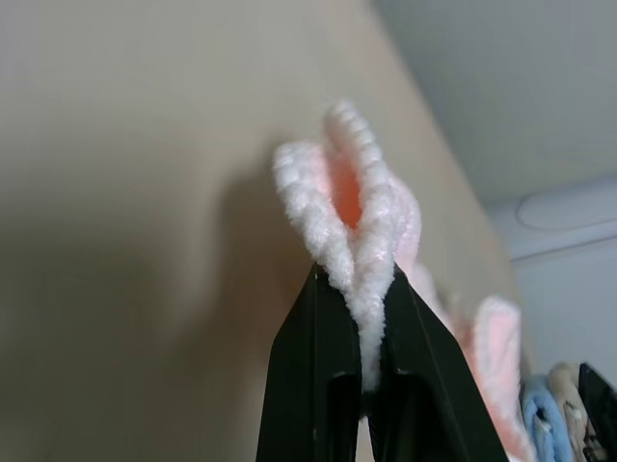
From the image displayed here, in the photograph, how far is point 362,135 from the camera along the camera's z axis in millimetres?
110

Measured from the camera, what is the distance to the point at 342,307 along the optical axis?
0.07m

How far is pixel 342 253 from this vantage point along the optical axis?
7.3cm

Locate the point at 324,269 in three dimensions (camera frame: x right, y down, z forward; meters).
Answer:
(0.003, 0.007, 0.073)

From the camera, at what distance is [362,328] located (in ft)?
0.21

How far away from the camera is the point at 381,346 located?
0.06m

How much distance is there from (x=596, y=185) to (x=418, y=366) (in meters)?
1.03

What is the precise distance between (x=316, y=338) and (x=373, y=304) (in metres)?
0.01

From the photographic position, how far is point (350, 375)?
5.8cm

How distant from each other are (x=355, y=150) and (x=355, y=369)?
6.5cm

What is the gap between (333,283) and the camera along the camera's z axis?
0.07 meters

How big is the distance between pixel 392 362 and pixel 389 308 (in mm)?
10

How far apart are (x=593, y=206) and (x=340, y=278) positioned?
101.5cm

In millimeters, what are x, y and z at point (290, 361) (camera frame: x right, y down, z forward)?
(-3, 21, 60)

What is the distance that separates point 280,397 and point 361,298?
0.02 meters

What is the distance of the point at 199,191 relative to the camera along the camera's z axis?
10.9 centimetres

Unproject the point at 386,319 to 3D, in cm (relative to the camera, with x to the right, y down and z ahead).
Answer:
(1.3, 1.5, 6.5)

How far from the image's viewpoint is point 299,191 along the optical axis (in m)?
0.09
